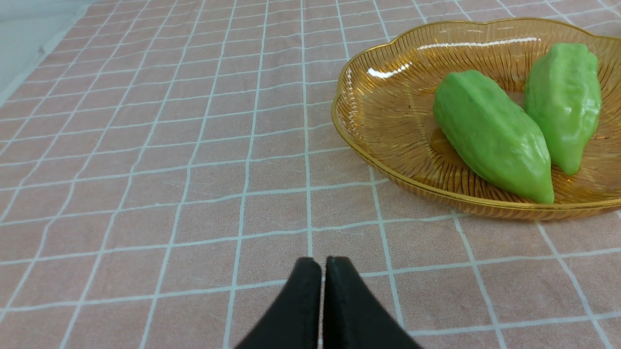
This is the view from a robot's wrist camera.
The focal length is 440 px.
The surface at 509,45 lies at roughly 39.3 cm from the camera.
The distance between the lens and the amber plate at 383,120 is 36.9 cm.
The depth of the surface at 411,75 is 40.5 cm.
